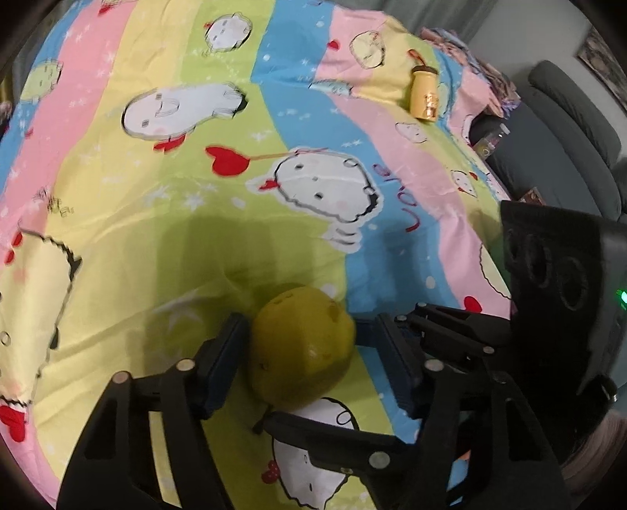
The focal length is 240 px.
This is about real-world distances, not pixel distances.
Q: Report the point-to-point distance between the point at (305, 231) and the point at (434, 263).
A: Roughly 0.136 m.
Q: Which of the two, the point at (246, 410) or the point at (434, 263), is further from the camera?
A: The point at (434, 263).
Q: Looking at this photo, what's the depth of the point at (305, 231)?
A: Roughly 0.159 m.
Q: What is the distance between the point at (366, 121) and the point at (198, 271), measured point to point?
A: Roughly 0.333 m.
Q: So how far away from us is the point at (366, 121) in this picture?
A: Roughly 0.325 m.
